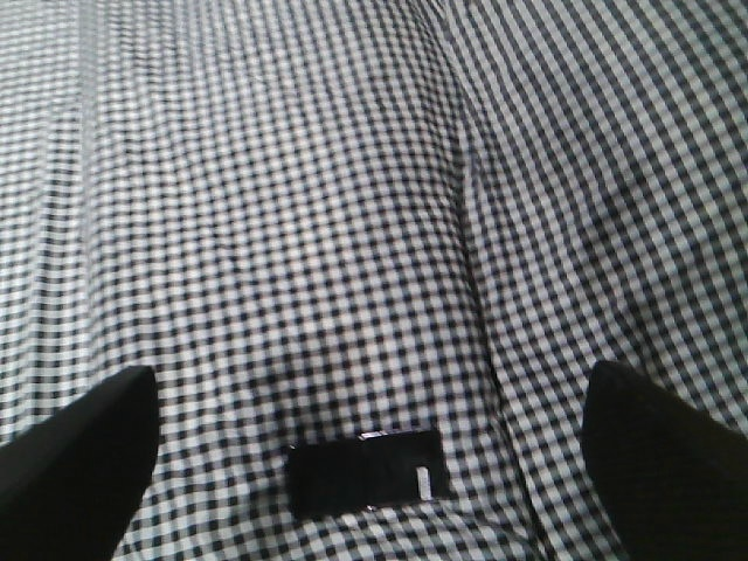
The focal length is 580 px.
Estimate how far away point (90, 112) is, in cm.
81.6
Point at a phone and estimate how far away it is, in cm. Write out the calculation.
Position in the image: (368, 471)
Endpoints: (284, 487), (444, 460)
Size in the image = √((444 − 284)² + (487 − 460)²) = 162 px
Physical size ≈ 16.1 cm
Distance = focal length × physical size ÷ size in the image = 580 × 16.1 ÷ 162 = 57.6 cm
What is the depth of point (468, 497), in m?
0.566
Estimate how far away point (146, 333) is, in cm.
64.6
